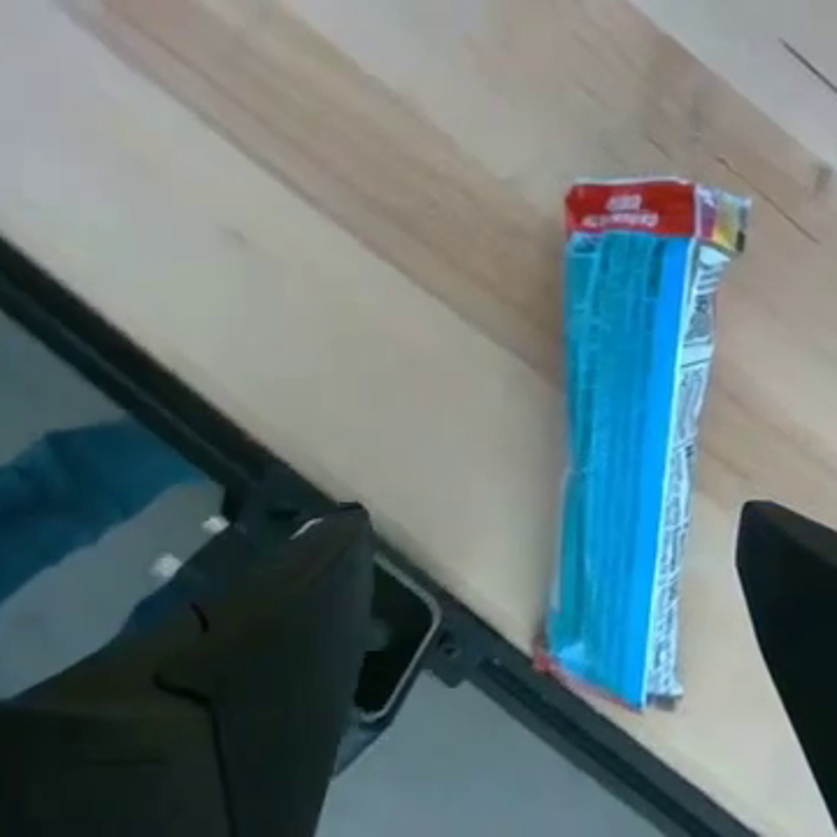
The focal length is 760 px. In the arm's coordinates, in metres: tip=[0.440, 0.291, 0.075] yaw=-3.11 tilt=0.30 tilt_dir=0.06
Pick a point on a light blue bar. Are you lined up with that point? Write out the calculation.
Light blue bar: at (635, 442)
Going straight down, the gripper lands at: (627, 419)
Error right in the picture: about 0.002 m
Error up in the picture: about -0.005 m
Picture right, in the arm's axes = (cos(yaw), sin(yaw)) = (cos(-3.11), sin(-3.11)) = (-1.000, -0.032)
Picture up, in the arm's axes = (-sin(yaw), cos(yaw)) = (0.032, -1.000)
Move = error right * picture right + error up * picture up = 0.002 * (-1.000, -0.032) + (-0.005) * (0.032, -1.000) = (-0.002, 0.005) m
New position = tip + move = (0.440, 0.291) + (-0.002, 0.005) = (0.438, 0.296) m
Distance to move = sqrt((-0.002)^2 + 0.005^2) = 0.005 m
Lined up (within 0.02 m)? 0.005 < 0.02, so yes
